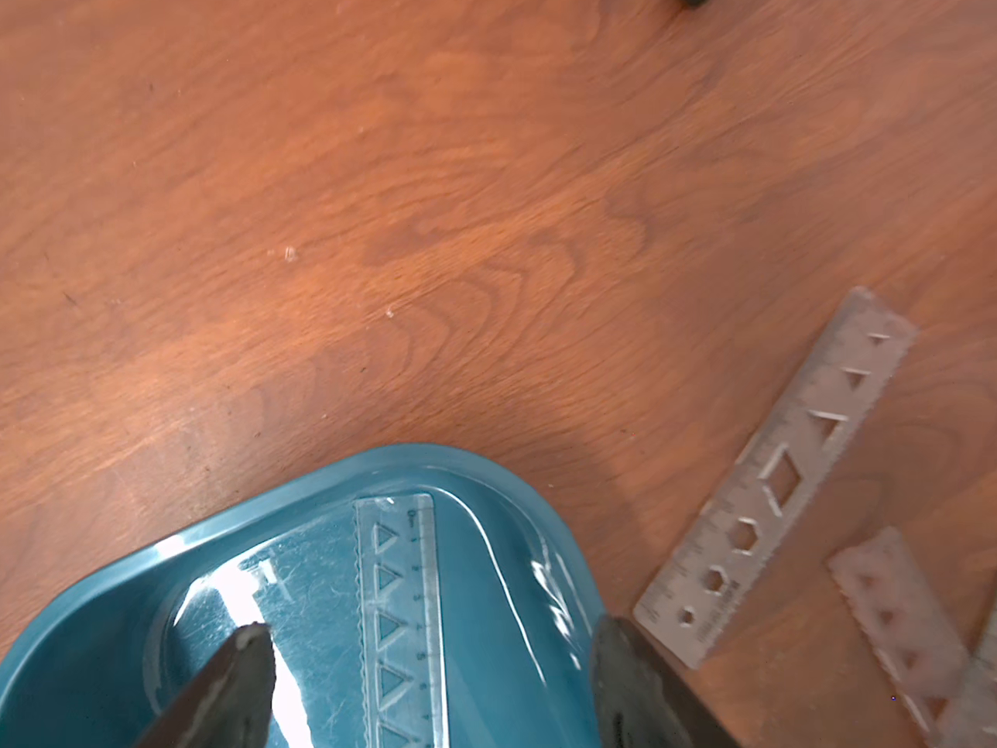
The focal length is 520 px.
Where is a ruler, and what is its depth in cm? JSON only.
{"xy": [743, 523], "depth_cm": 20.8}
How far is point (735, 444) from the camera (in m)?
0.210
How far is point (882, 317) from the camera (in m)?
0.218
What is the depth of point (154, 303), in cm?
19.7
